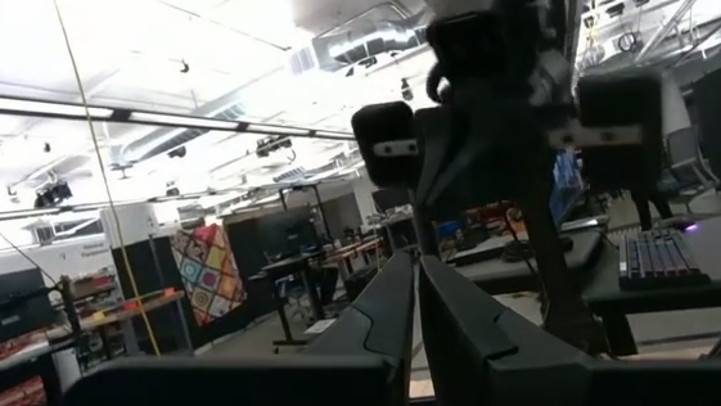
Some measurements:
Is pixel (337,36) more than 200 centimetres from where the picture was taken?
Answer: Yes
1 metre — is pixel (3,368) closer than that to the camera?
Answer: No
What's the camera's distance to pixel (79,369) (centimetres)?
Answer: 307.1 centimetres
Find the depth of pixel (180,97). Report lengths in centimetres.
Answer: 430.9 centimetres
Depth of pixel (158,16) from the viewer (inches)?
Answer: 125.7 inches
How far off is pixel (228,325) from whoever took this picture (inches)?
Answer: 206.5 inches
